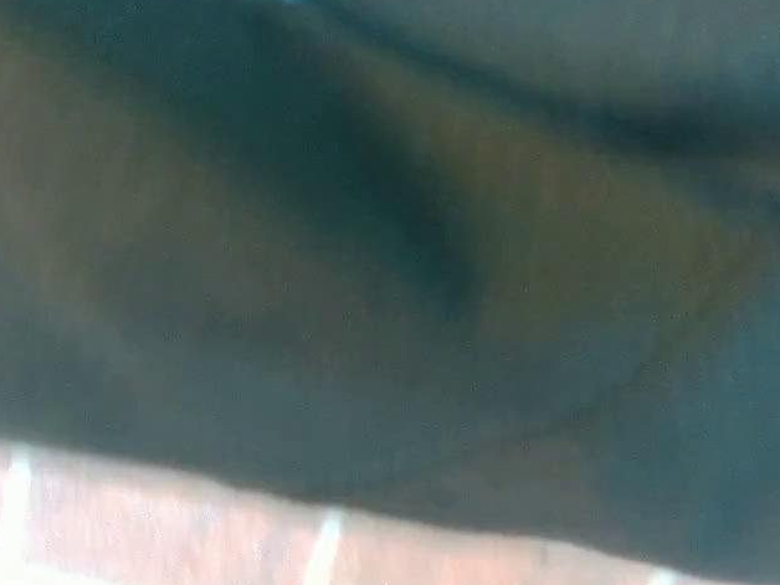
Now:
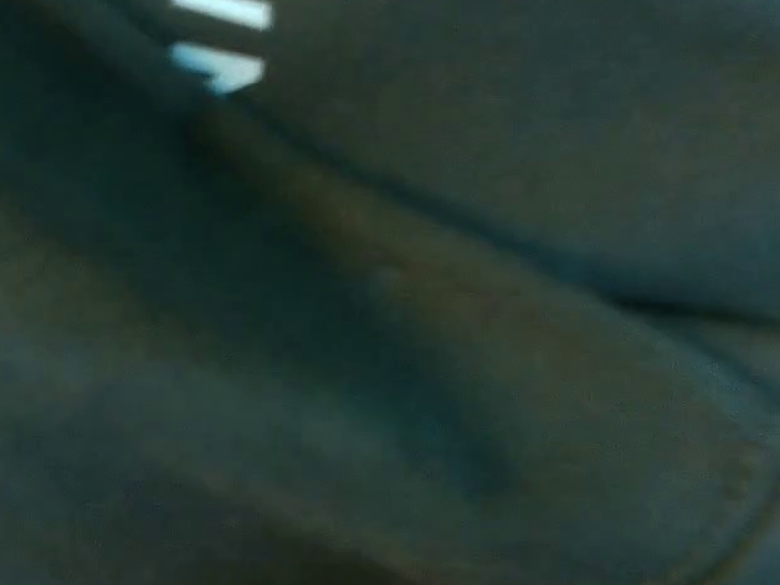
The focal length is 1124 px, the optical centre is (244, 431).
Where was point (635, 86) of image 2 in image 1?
out of view
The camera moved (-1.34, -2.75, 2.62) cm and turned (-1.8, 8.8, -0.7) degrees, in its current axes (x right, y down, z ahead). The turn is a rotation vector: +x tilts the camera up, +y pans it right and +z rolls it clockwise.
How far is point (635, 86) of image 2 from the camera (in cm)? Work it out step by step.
Same point in image 1: out of view, so can't triangulate
Estimated depth ~ 9.6 cm
